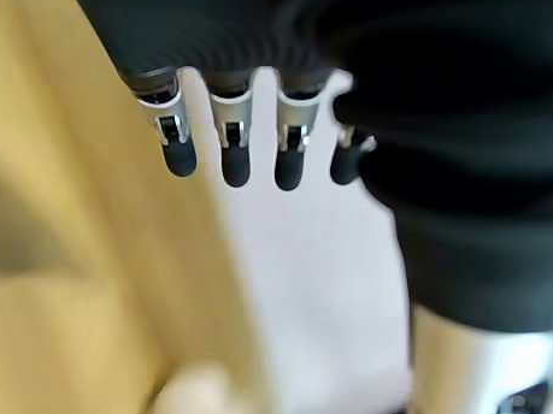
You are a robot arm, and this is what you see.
Tell me if point (39, 166) is nearer to the camera than 10 centimetres. Answer: No
What's the camera depth reading for point (49, 189) in cm? Answer: 17.7
What distance separates point (236, 15) from the camera in cm? Answer: 6.2
Depth to point (477, 330), please. Answer in cm. Answer: 8.0
Find the real distance, not the image one, between point (49, 189) and point (39, 166). Answer in cm. Answer: 1.1
